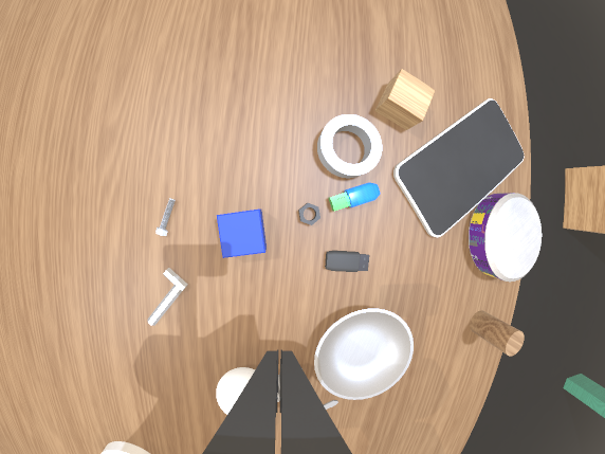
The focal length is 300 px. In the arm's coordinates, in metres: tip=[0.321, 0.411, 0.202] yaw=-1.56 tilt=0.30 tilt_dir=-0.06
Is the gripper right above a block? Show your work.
Block: pixel (241, 233)
Going straight down, the gripper lands at: (277, 297)
Gap right in the image ≈ -0.027 m
Gap up in the image ≈ 0.058 m
Image right, in the arm's axes = (cos(yaw), sin(yaw)) = (cos(-1.56), sin(-1.56)) = (0.011, -1.000)
Image up, in the arm's axes = (-sin(yaw), cos(yaw)) = (1.000, 0.011)
Move = gap right * image right + gap up * image up = -0.027 * (0.011, -1.000) + 0.058 * (1.000, 0.011) = (0.058, 0.028) m
Target = tip + move = (0.321, 0.411) + (0.058, 0.028) = (0.379, 0.439) m
Distance to move = sqrt(0.058^2 + 0.028^2) = 0.064 m
Lined up (within 0.02 m)? 0.064 >= 0.02, so no
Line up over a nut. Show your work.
Nut: pixel (315, 217)
Going straight down, the gripper lands at: (277, 297)
Gap right in the image ≈ 0.030 m
Gap up in the image ≈ 0.070 m
Image right, in the arm's axes = (cos(yaw), sin(yaw)) = (cos(-1.56), sin(-1.56)) = (0.011, -1.000)
Image up, in the arm's axes = (-sin(yaw), cos(yaw)) = (1.000, 0.011)
Move = gap right * image right + gap up * image up = 0.030 * (0.011, -1.000) + 0.070 * (1.000, 0.011) = (0.070, -0.029) m
Target = tip + move = (0.321, 0.411) + (0.070, -0.029) = (0.391, 0.382) m
Distance to move = sqrt(0.070^2 + (-0.029)^2) = 0.076 m
Lined up before the move (within 0.02 m)? 0.076 >= 0.02, so no
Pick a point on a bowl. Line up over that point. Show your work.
Bowl: pixel (364, 353)
Going straight down, the gripper lands at: (277, 297)
Gap right in the image ≈ 0.080 m
Gap up in the image ≈ -0.055 m
Image right, in the arm's axes = (cos(yaw), sin(yaw)) = (cos(-1.56), sin(-1.56)) = (0.011, -1.000)
Image up, in the arm's axes = (-sin(yaw), cos(yaw)) = (1.000, 0.011)
Move = gap right * image right + gap up * image up = 0.080 * (0.011, -1.000) + (-0.055) * (1.000, 0.011) = (-0.054, -0.081) m
Target = tip + move = (0.321, 0.411) + (-0.054, -0.081) = (0.267, 0.330) m
Distance to move = sqrt((-0.054)^2 + (-0.081)^2) = 0.097 m
Lined up before the move (within 0.02 m)? 0.097 >= 0.02, so no
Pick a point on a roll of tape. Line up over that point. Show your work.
Roll of tape: pixel (362, 132)
Going straight down, the gripper lands at: (277, 297)
Gap right in the image ≈ 0.068 m
Gap up in the image ≈ 0.140 m
Image right, in the arm's axes = (cos(yaw), sin(yaw)) = (cos(-1.56), sin(-1.56)) = (0.011, -1.000)
Image up, in the arm's axes = (-sin(yaw), cos(yaw)) = (1.000, 0.011)
Move = gap right * image right + gap up * image up = 0.068 * (0.011, -1.000) + 0.140 * (1.000, 0.011) = (0.141, -0.066) m
Target = tip + move = (0.321, 0.411) + (0.141, -0.066) = (0.462, 0.345) m
Distance to move = sqrt(0.141^2 + (-0.066)^2) = 0.156 m
Lined up before the move (within 0.02 m)? 0.156 >= 0.02, so no
